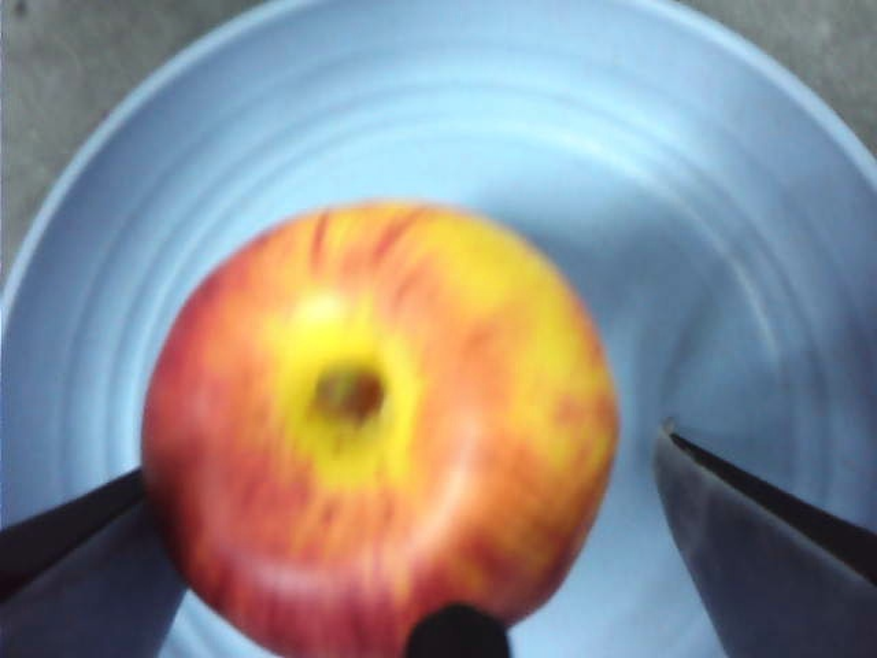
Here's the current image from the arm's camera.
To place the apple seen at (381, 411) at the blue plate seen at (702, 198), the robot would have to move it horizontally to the right in the image.
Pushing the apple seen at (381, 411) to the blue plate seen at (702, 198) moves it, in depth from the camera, farther
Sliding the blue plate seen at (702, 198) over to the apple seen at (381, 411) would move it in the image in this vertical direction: down.
